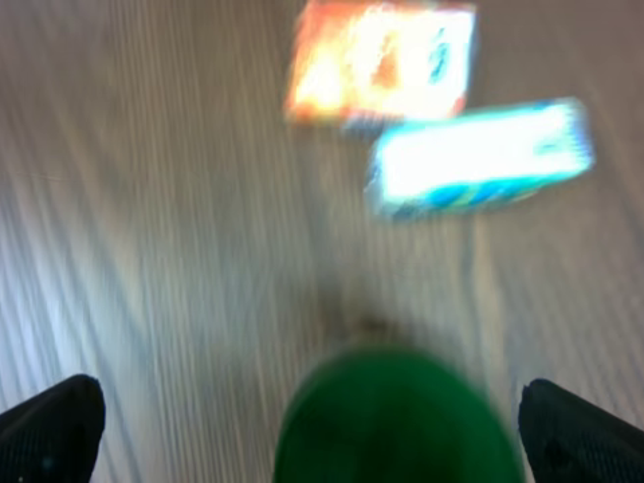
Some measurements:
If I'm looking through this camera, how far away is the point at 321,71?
190 millimeters or so.
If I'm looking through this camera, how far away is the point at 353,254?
205 millimeters or so.
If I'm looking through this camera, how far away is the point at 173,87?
222 millimeters or so.
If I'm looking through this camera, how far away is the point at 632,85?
212 millimeters or so.
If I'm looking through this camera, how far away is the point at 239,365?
200 millimeters or so.
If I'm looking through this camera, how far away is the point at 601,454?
70 millimeters or so.
